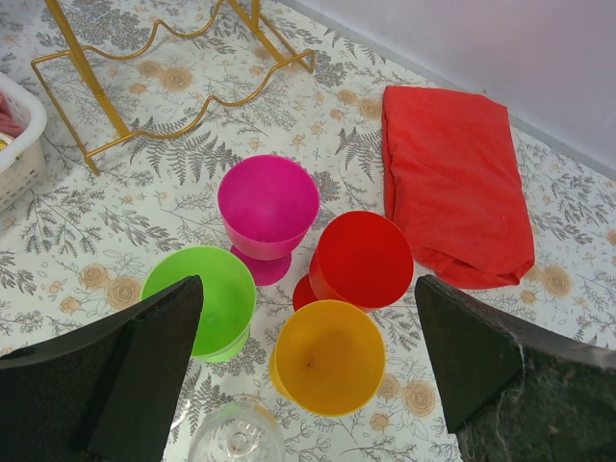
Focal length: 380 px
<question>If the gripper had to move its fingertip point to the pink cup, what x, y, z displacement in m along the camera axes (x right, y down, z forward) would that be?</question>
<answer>[-0.042, -0.057, 0.223]</answer>
